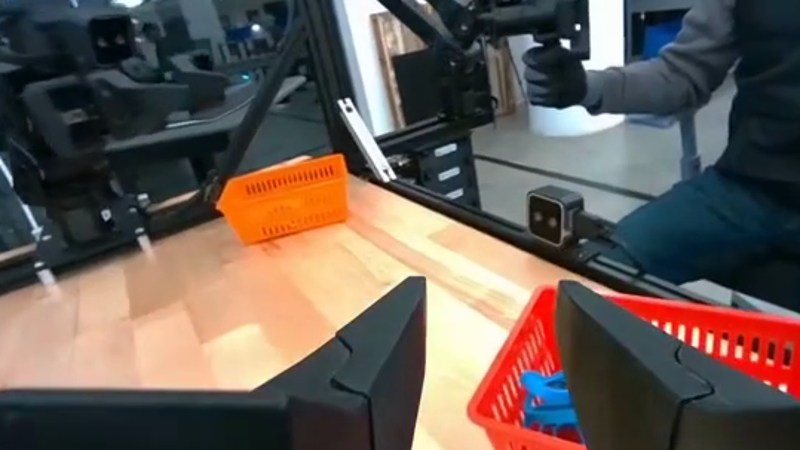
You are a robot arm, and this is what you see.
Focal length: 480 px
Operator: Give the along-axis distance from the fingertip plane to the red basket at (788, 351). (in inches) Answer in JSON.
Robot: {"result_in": 4.3}
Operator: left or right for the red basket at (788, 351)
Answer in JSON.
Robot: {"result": "right"}
